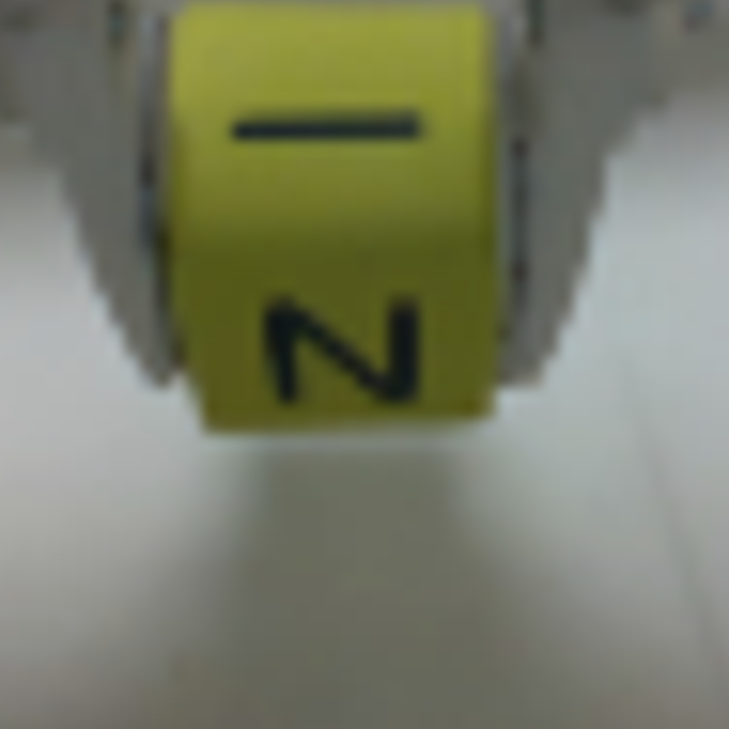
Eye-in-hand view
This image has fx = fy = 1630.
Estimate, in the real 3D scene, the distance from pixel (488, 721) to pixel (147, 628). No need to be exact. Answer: 5 centimeters or so.
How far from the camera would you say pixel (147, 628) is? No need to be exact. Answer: Looks like 22 centimeters.
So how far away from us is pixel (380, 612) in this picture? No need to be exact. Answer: Looks like 23 centimeters.
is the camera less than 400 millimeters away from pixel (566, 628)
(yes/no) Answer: Yes
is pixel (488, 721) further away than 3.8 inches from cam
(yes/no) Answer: Yes
